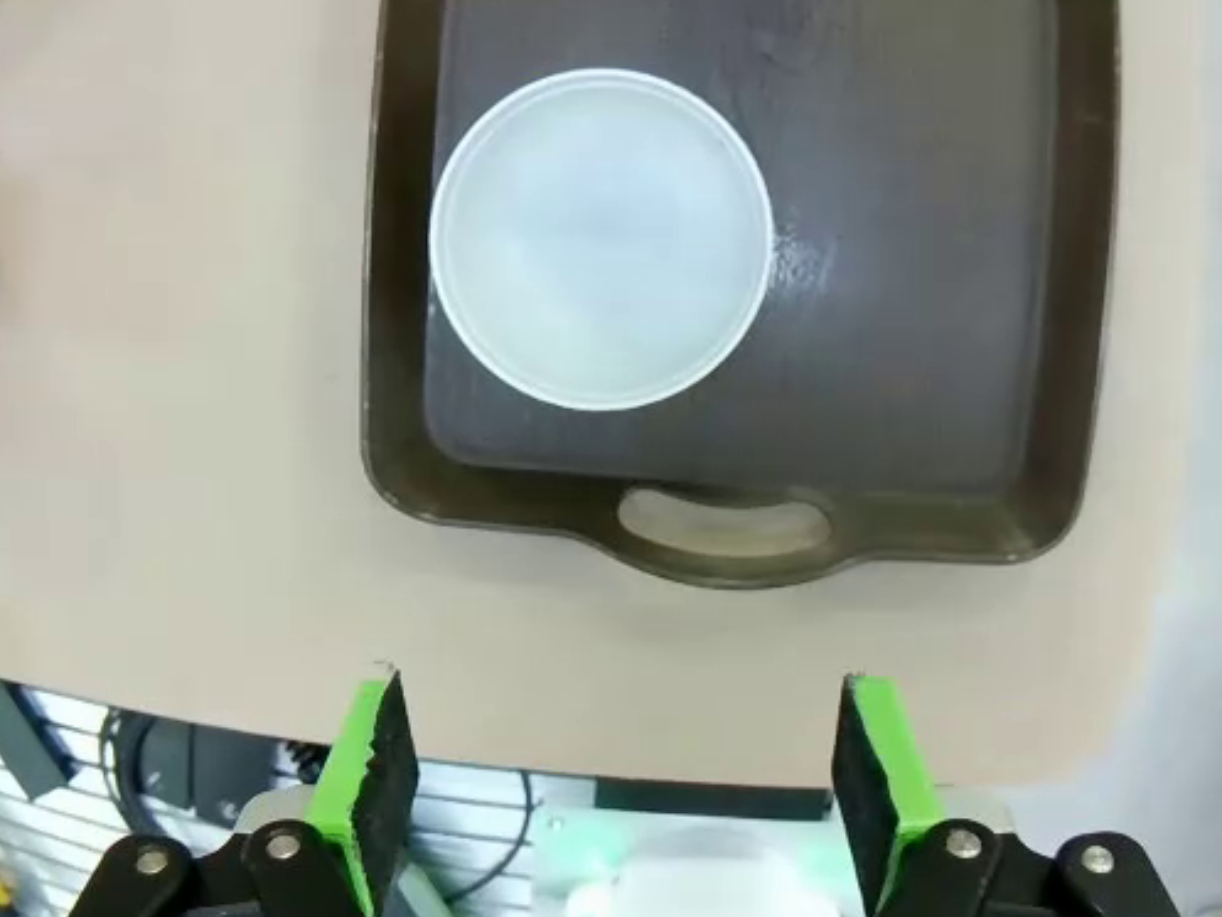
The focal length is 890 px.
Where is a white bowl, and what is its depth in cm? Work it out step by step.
Position in the image: (603, 220)
Edge pixels: (431, 239), (773, 239)
Apparent size = 773 − 431 = 342 px
Actual size ≈ 11.7 cm
Depth = focal length × actual size ÷ apparent size = 890 × 11.7 ÷ 342 = 30.4 cm
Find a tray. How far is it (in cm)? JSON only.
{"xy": [913, 70], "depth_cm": 31.5}
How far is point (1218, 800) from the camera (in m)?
1.37
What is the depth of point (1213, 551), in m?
1.26
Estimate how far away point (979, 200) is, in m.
0.33
